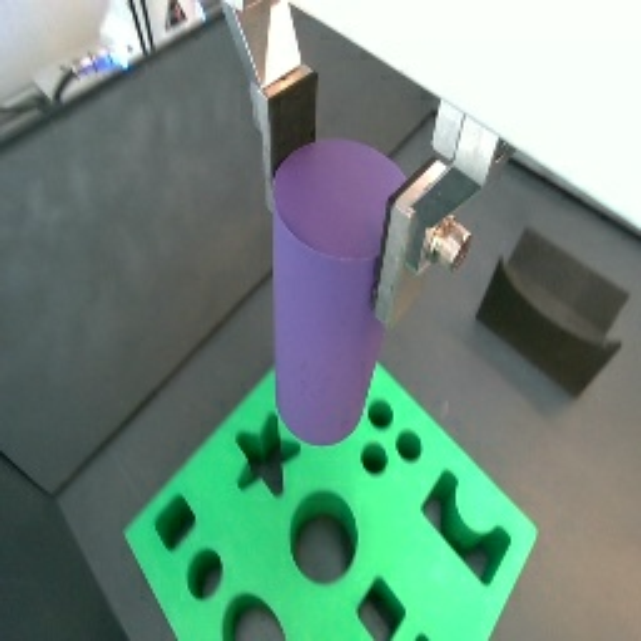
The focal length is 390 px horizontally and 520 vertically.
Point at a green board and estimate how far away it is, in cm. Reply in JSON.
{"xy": [476, 592], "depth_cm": 28.3}
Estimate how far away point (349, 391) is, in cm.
17.9
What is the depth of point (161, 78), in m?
0.401
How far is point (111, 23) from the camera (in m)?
0.587
